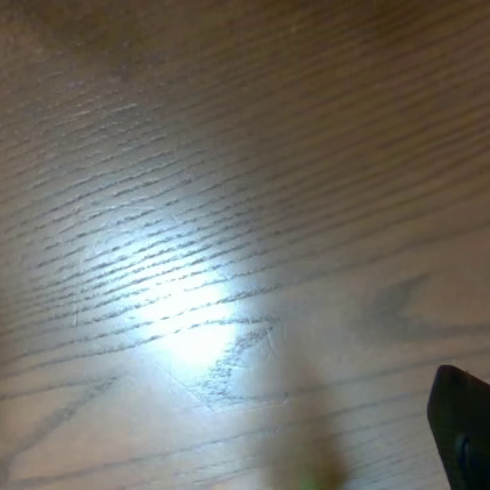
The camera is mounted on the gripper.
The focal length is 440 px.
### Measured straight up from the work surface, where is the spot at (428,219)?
0.0cm

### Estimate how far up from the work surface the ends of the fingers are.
10.8cm

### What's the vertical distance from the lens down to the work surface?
18.0cm

